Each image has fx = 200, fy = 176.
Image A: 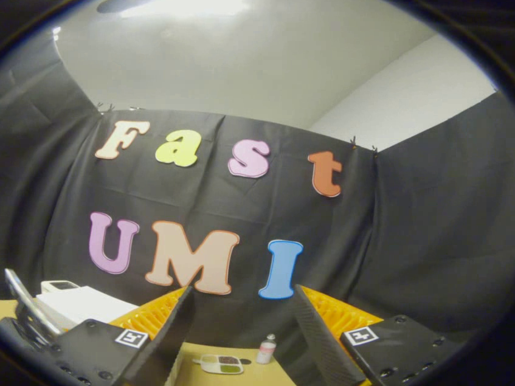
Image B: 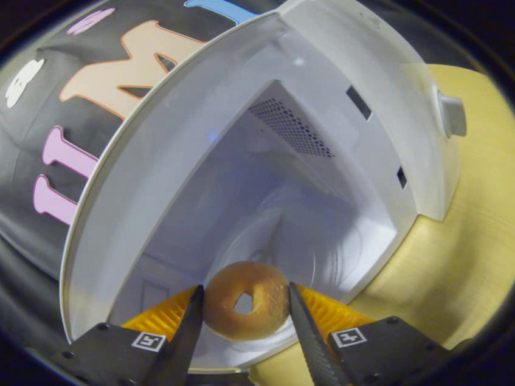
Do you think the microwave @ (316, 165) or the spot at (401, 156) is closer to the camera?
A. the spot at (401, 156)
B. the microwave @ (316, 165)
A
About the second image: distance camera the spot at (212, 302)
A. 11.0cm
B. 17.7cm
A
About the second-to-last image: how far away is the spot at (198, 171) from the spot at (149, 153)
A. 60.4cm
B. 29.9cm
B
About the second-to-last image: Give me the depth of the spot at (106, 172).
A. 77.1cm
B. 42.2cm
A
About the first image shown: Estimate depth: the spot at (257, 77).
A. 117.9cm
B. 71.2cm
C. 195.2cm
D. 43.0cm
C
